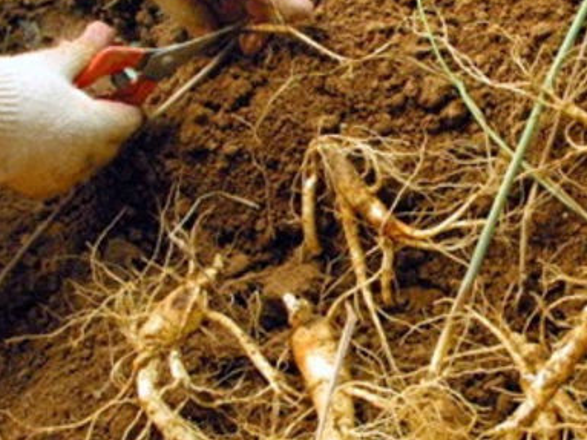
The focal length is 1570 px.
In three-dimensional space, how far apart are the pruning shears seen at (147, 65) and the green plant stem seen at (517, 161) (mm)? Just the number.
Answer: 306
